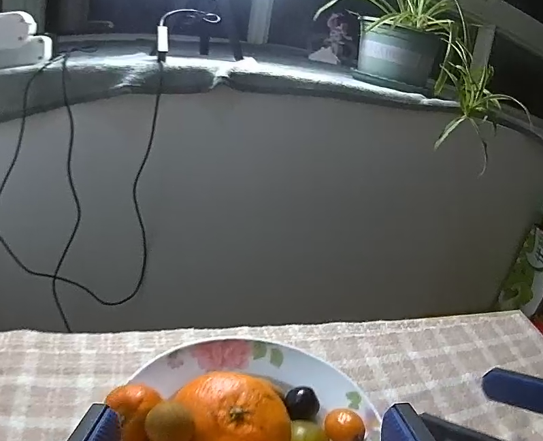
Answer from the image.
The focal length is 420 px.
Input: How far is point (28,96) to point (178,265)? Report lengths in millimetres.
Output: ~338 mm
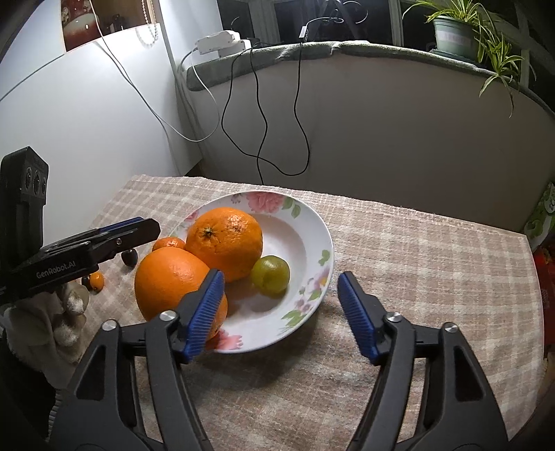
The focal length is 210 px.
Input: How far is point (204,114) to point (134,96)? Report lengths in millimetres.
Output: ~229 mm
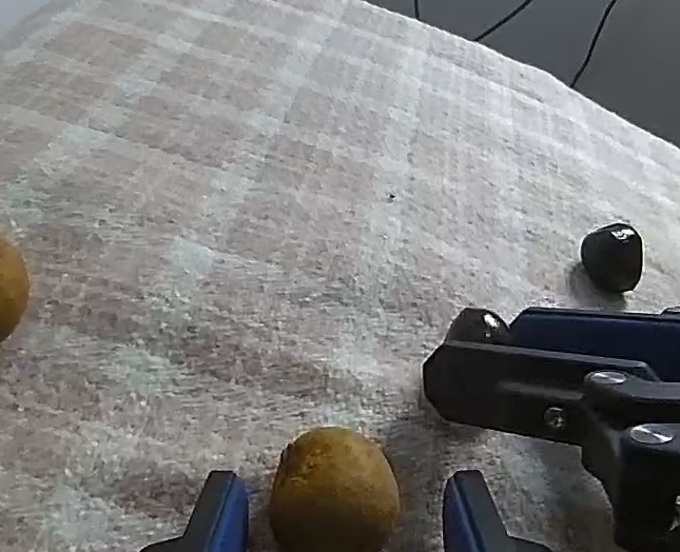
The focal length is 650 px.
Input: How far is point (480,327) to point (32,377)? Report lengths in millimetres.
Output: ~107 mm
